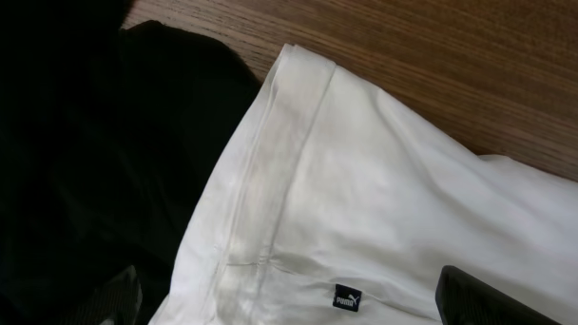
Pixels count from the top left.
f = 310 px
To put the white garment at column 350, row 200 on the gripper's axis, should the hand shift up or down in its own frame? down
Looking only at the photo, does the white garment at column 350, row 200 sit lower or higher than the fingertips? higher
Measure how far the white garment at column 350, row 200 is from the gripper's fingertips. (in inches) 4.1 inches
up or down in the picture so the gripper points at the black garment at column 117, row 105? up
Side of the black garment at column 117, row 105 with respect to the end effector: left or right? left
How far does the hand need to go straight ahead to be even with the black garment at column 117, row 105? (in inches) 3.6 inches
